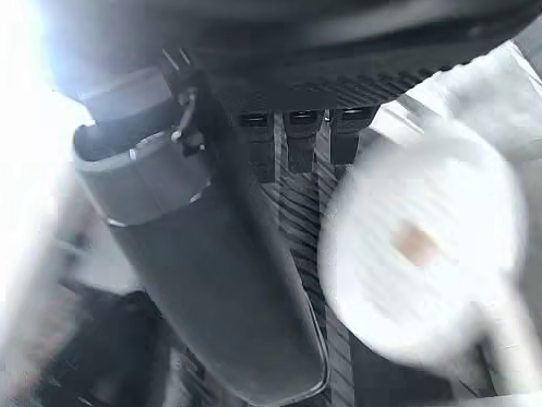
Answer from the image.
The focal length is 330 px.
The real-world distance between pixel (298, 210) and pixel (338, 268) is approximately 11.9 centimetres.
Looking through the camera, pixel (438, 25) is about 5.0 centimetres away.
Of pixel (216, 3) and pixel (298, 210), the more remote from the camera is pixel (298, 210).
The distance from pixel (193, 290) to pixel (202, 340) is 1.5 centimetres.
